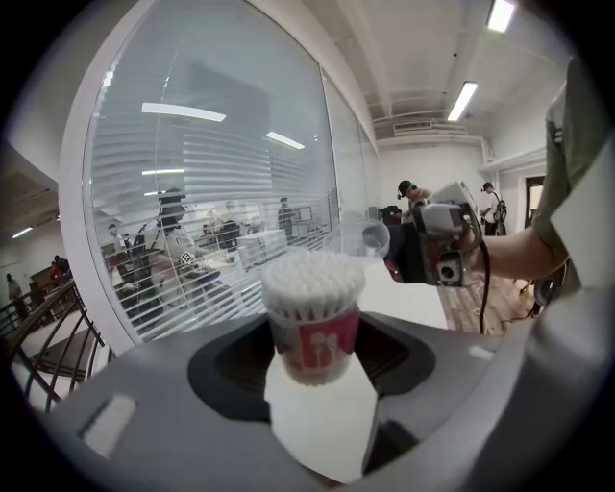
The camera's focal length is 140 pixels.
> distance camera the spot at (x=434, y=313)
454 millimetres.
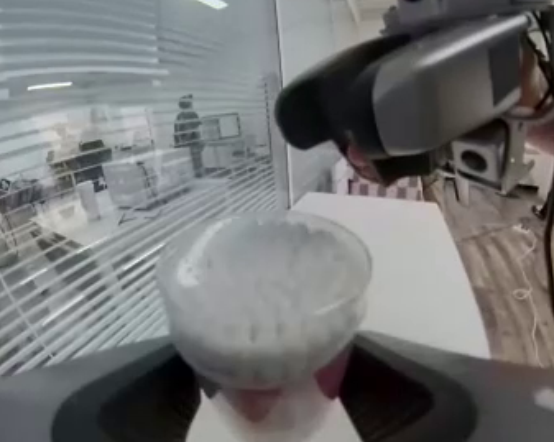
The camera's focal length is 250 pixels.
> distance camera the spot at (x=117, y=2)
287 millimetres.
